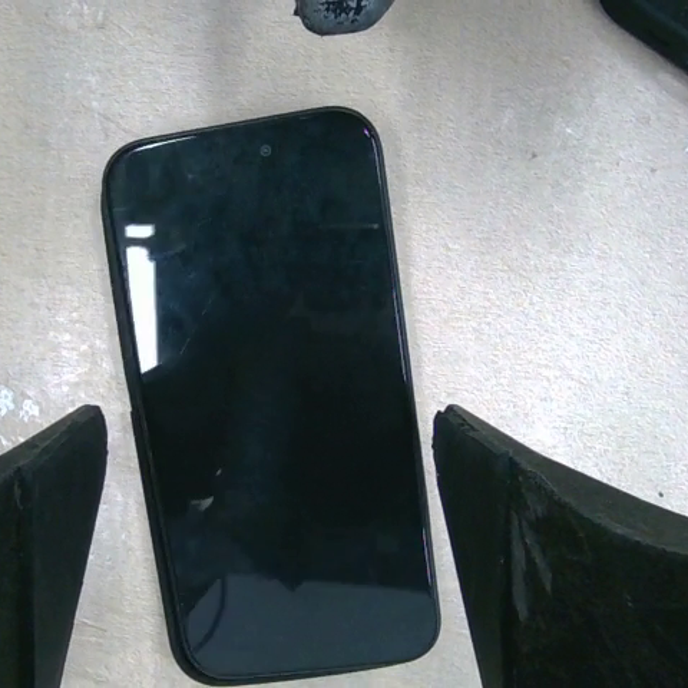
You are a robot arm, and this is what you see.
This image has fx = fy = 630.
1. Is the gripper's aim off the black phone at (241, 204) by no more than 0.0091 meters?
(a) No
(b) Yes
a
2. Is the gripper going to be short of the black phone at (241, 204) even after moving 0.1 meters in the direction it points?
(a) Yes
(b) No
b
